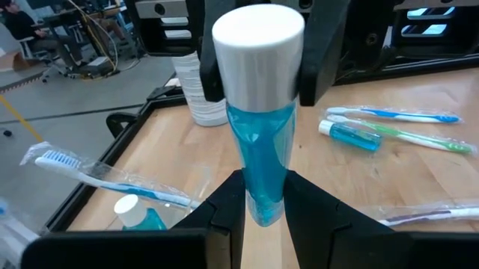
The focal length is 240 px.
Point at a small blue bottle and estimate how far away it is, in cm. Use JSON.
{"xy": [352, 135], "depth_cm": 35.3}
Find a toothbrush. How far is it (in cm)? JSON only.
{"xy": [55, 161], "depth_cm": 20.6}
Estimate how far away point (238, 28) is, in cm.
5.8
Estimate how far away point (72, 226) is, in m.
0.341
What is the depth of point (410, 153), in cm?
32.3
